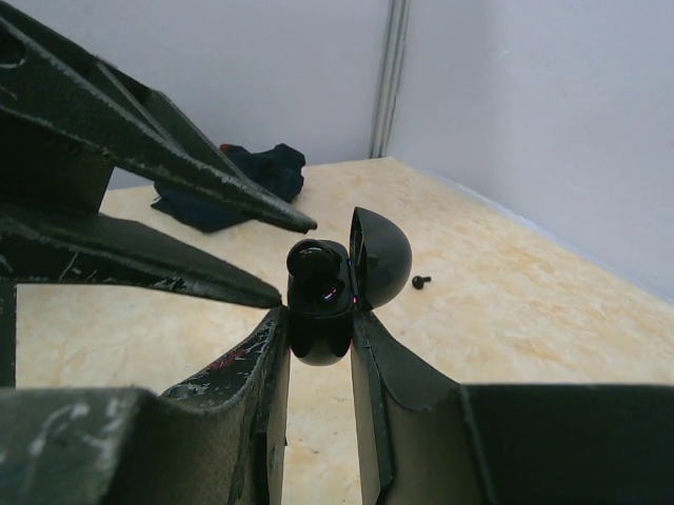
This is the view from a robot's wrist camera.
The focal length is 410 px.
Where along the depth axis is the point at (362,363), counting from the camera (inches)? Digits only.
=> 4
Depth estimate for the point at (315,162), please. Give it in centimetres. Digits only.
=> 92
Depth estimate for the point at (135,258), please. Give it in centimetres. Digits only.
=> 10
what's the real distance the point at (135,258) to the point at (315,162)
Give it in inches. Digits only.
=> 33
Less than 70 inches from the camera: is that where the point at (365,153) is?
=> Yes.
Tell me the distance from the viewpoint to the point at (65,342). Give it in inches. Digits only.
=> 15
